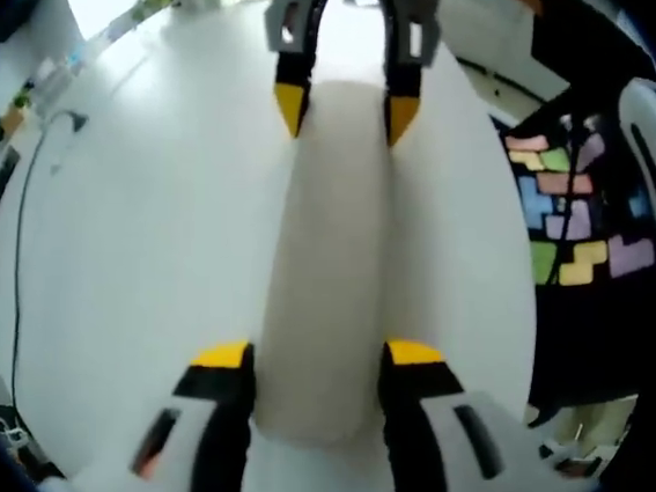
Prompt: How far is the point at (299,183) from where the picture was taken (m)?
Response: about 0.122 m

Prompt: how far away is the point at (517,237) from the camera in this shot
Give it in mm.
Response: about 146 mm

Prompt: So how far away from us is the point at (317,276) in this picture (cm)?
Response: about 10.5 cm

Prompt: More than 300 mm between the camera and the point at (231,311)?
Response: no

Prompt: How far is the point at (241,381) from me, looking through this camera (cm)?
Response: about 7.6 cm

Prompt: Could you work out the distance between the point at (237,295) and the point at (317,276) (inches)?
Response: about 2.1 in

